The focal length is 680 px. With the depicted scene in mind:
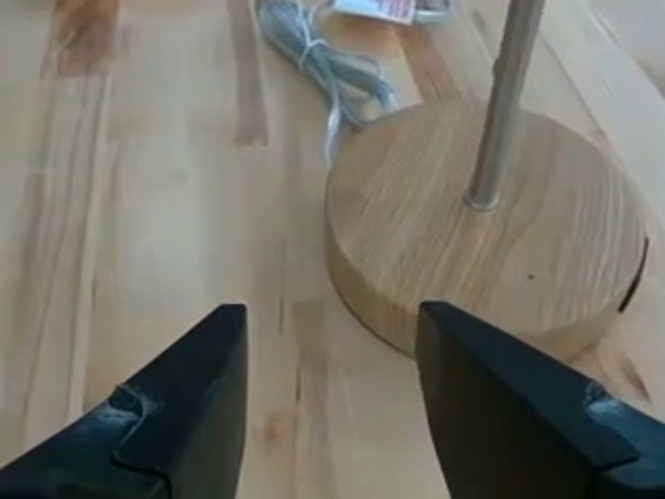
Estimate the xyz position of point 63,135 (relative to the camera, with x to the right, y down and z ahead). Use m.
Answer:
(-0.156, -0.066, 0.384)

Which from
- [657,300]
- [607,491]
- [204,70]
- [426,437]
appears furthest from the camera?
[204,70]

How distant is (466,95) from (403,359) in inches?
7.17

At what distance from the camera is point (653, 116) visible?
396mm

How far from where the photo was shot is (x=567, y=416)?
0.239 ft

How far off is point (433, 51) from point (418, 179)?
0.150m

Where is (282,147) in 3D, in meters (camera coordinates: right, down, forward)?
(-0.029, -0.057, 0.379)

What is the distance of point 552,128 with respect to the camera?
33.9 cm

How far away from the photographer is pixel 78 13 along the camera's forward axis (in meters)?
0.461

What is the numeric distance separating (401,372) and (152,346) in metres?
0.109

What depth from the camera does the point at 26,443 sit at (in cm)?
27.2

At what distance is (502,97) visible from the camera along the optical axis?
0.264m

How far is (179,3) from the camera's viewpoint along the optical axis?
18.43 inches

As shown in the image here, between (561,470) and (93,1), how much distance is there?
48.7 centimetres

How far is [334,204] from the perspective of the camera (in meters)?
0.308

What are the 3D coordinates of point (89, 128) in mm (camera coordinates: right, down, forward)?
(-142, -70, 387)

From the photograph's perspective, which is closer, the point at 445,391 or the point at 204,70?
the point at 445,391

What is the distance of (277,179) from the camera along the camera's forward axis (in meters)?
0.364

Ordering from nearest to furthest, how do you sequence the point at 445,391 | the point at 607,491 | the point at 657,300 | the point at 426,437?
the point at 607,491, the point at 445,391, the point at 426,437, the point at 657,300

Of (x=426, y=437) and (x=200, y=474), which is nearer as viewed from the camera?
(x=200, y=474)

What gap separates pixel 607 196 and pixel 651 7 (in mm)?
226

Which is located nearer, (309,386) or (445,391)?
(445,391)

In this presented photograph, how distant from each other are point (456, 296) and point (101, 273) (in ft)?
0.547
